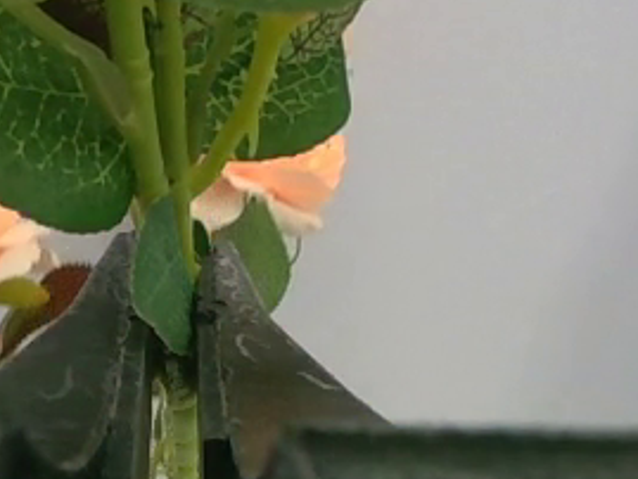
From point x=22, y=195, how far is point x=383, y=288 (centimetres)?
roughly 42.6 cm
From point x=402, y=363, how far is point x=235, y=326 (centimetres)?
roughly 46.9 cm
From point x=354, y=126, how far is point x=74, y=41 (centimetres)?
roughly 37.4 cm
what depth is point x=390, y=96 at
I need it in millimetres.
About 478 mm.
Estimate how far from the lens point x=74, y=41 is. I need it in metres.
Maybe 0.104 m.
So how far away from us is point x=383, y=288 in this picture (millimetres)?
Looks like 533 mm.
